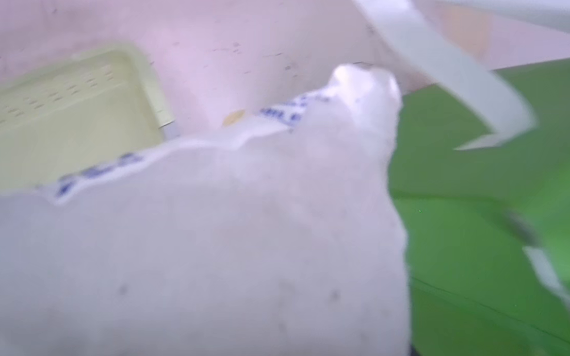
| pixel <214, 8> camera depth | 326 mm |
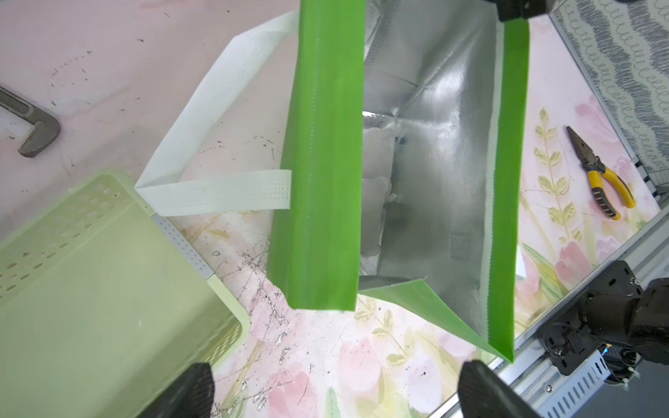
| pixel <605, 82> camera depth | 555 mm |
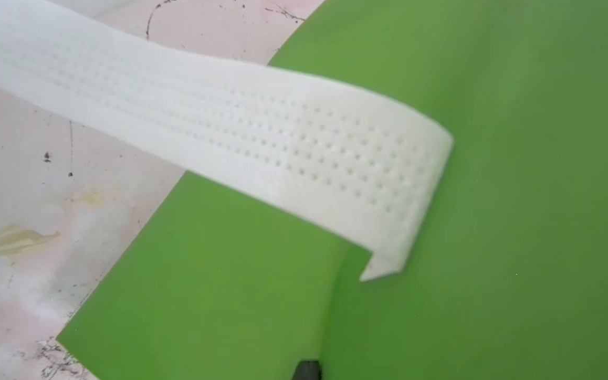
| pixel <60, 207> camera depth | 202 mm |
